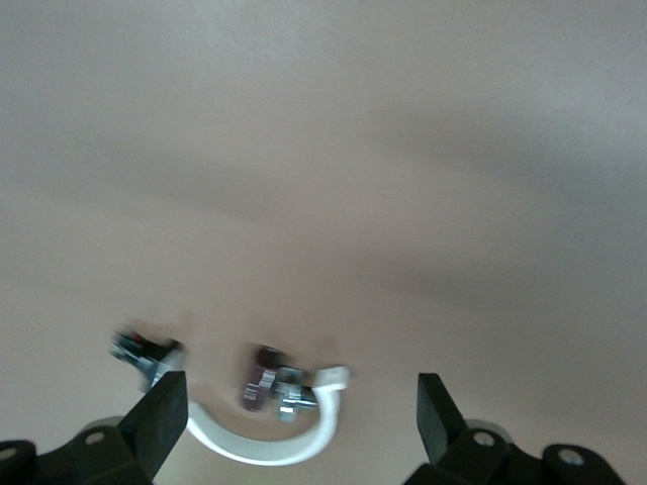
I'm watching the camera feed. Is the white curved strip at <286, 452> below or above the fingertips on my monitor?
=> In the camera image, the white curved strip at <286, 452> is below the fingertips.
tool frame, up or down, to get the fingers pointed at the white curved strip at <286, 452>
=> Move down.
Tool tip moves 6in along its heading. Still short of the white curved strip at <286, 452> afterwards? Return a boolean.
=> true
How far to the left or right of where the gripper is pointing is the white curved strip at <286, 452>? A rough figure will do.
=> Roughly 3cm left.
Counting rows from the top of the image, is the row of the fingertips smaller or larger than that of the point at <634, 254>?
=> The row number is larger for the fingertips.
